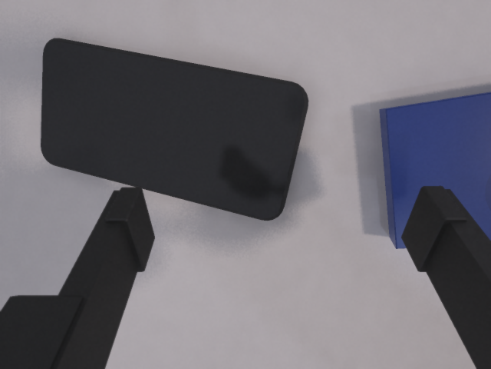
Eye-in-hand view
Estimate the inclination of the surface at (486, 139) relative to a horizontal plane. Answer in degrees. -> 0°
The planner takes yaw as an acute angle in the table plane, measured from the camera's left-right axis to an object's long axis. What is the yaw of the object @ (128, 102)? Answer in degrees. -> 11°
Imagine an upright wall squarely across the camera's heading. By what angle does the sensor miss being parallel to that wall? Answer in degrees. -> 72°
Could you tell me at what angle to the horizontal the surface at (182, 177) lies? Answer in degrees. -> 0°
